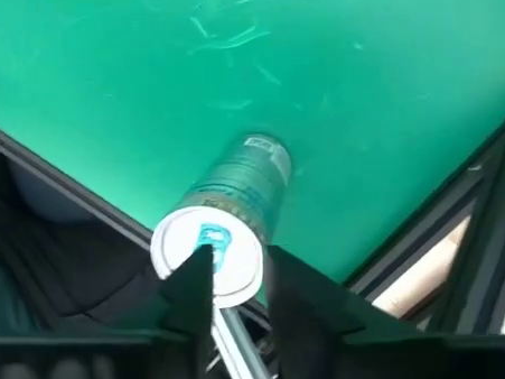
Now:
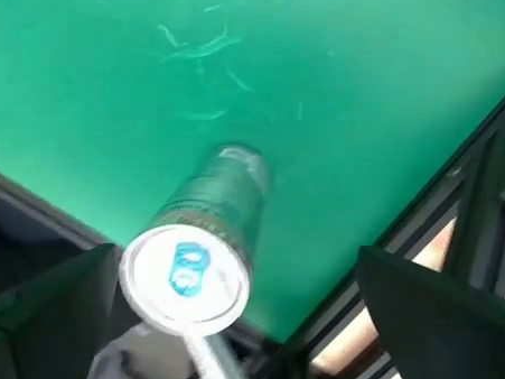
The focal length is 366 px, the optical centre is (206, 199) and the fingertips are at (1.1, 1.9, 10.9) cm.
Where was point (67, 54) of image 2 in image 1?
[105, 44]
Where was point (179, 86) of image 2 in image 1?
[208, 76]
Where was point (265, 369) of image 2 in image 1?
[276, 352]
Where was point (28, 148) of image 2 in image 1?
[66, 131]
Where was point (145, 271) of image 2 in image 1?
[173, 248]
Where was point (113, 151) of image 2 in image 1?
[145, 137]
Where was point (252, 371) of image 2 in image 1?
[266, 352]
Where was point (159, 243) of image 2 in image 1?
[185, 223]
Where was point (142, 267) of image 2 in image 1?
[172, 244]
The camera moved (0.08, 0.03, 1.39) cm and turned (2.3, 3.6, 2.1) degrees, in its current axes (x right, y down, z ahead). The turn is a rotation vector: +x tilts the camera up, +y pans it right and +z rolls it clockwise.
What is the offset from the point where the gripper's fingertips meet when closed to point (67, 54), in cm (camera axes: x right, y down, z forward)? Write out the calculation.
Same point in image 1: (105, 44)
Lens distortion: small
With the camera's turn undone = (105, 44) rotated by (-2.3, -3.6, -2.1) degrees = (76, 62)
Parallax in x = 76 − 67 = 9 px, too small to triangulate
Estimated depth ≈ 26.2 cm
Right of the camera = (x − centre x) × depth / focal length = (67 − 206) × 26.2 / 366 = -10.0 cm
Down from the camera = (y − centre y) × depth / focal length = (54 − 199) × 26.2 / 366 = -10.4 cm
Offset = (right, down, depth) − fingertips = (-10.0, -10.4, 26.2) − (1.1, 1.9, 10.9) = (-11.1, -12.3, 15.3) cm
If I closed now, would that point be between the fingertips? no
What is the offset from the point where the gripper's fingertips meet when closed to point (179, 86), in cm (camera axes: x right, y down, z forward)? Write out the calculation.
Same point in image 1: (208, 76)
Lens distortion: small
With the camera's turn undone = (208, 76) rotated by (-2.3, -3.6, -2.1) degrees = (181, 92)
Parallax in y = 92 − 86 = 6 px, too small to triangulate
Estimated depth ≈ 25.3 cm
Right of the camera = (x − centre x) × depth / focal length = (179 − 206) × 25.3 / 366 = -1.9 cm
Down from the camera = (y − centre y) × depth / focal length = (86 − 199) × 25.3 / 366 = -7.8 cm
Offset = (right, down, depth) − fingertips = (-1.9, -7.8, 25.3) − (1.1, 1.9, 10.9) = (-3.0, -9.7, 14.4) cm
If I closed now, would that point be between the fingertips? no
